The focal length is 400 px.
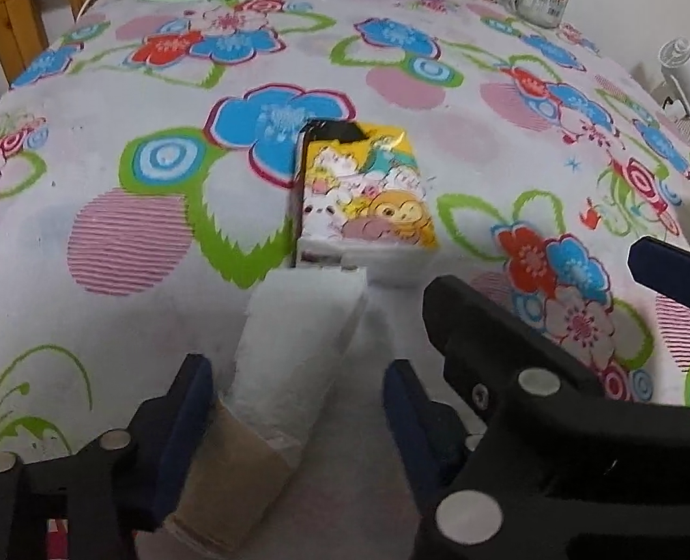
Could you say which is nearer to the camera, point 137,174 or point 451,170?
point 137,174

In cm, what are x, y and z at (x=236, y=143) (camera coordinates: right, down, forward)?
(-5.4, -6.9, 18.9)

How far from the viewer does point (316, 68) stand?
0.246m

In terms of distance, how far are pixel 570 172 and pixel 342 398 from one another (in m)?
0.204

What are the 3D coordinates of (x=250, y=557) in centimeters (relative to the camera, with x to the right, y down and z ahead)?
(-2.5, 8.2, 9.5)

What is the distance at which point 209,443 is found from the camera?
0.099m

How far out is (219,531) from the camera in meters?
0.091

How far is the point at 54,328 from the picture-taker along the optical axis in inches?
4.77

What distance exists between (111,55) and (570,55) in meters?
0.497

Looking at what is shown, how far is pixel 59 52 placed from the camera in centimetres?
24.1

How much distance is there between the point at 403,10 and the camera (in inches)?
13.89

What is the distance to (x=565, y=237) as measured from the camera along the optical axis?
187 mm

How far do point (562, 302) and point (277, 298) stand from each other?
127 mm

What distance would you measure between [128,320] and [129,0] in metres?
0.418

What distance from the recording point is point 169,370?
0.402 feet

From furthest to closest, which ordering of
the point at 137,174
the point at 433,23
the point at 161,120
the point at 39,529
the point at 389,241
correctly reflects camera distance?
the point at 433,23 → the point at 161,120 → the point at 137,174 → the point at 389,241 → the point at 39,529

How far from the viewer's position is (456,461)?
0.226ft

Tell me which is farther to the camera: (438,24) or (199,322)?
(438,24)

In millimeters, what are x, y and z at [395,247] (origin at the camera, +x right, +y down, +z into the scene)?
(17, -11, 135)

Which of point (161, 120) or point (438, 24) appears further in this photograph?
point (438, 24)

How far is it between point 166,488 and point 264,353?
54 millimetres

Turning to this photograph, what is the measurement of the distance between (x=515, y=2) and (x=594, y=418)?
0.594 meters

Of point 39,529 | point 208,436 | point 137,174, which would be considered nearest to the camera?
point 39,529
